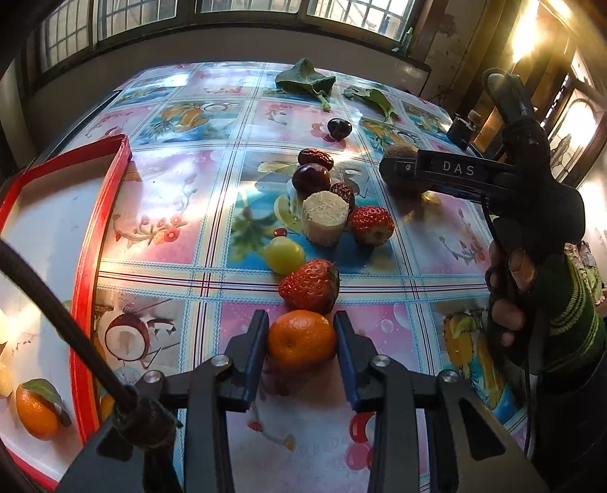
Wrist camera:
Query: What width must the gripper clear to close on the small orange, in inches?
Result: approx. 1.2 inches
Query: Which has the larger distance to the camera, the small orange or the pale cut chunk?
Result: the pale cut chunk
Query: What's the camera depth reading for the green grape, in inches?
Result: approx. 5.2 inches
Query: Depth to the strawberry, please. [inches]
Result: approx. 4.4 inches
